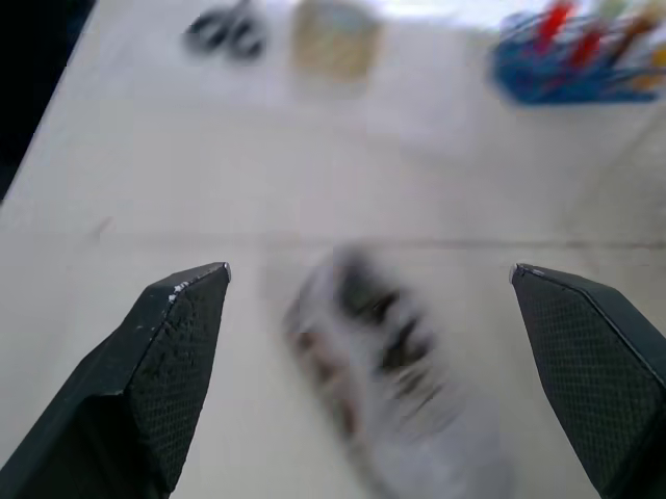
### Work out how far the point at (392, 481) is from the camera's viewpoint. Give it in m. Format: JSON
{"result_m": 0.211}

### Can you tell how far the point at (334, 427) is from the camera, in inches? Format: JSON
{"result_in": 8.8}

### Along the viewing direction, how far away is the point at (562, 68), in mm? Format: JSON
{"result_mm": 468}

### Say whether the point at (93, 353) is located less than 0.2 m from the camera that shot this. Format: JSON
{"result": true}

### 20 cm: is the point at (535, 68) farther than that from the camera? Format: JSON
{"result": true}

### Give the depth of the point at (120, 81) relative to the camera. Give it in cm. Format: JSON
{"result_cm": 40.0}

